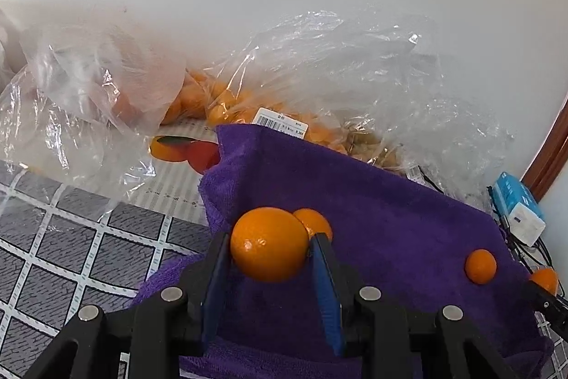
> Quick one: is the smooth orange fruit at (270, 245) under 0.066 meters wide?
Yes.
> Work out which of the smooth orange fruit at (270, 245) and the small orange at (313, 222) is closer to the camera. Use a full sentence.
Between the smooth orange fruit at (270, 245) and the small orange at (313, 222), the one that comes first in depth is the smooth orange fruit.
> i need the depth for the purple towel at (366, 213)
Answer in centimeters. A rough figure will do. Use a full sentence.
In camera coordinates, the purple towel at (366, 213) has a depth of 27 centimeters.
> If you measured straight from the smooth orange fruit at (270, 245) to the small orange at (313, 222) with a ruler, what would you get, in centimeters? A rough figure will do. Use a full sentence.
The 3D distance between the smooth orange fruit at (270, 245) and the small orange at (313, 222) comes to 10 centimeters.
